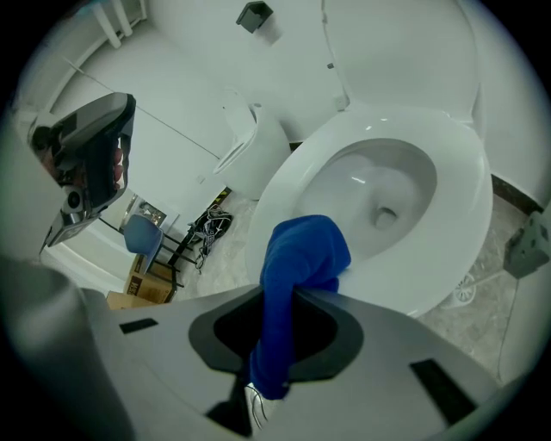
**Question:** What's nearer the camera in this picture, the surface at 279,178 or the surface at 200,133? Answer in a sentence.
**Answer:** Of the surface at 279,178 and the surface at 200,133, nearest the camera position is the surface at 279,178.

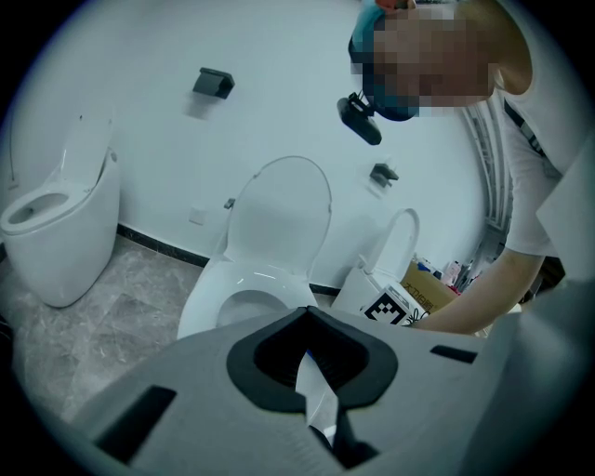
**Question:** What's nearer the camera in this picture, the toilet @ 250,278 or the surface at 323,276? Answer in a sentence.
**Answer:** Of the toilet @ 250,278 and the surface at 323,276, nearest the camera position is the toilet @ 250,278.

